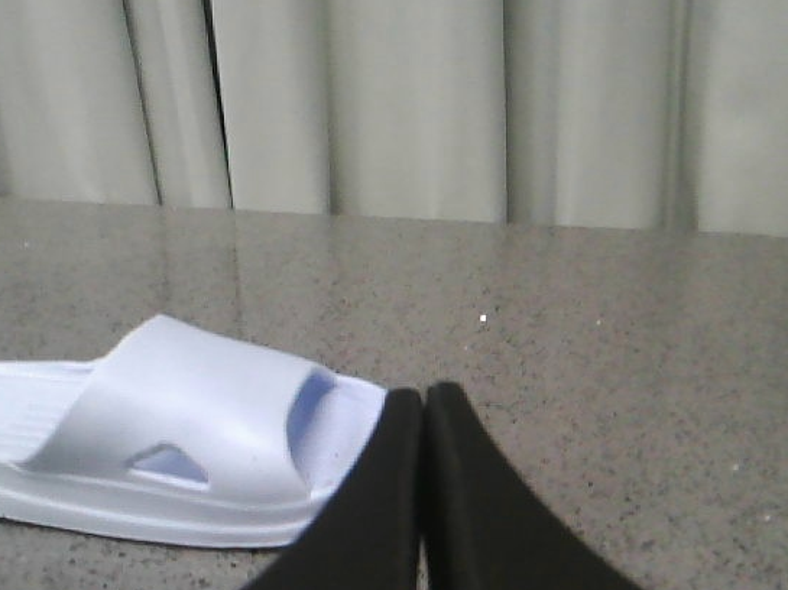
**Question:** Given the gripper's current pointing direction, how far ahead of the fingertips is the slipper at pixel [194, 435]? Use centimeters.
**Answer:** About 12.8 cm.

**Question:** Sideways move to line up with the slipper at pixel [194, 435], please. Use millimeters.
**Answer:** Left 86 mm.

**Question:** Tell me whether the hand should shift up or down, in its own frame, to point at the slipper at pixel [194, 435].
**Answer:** Down.

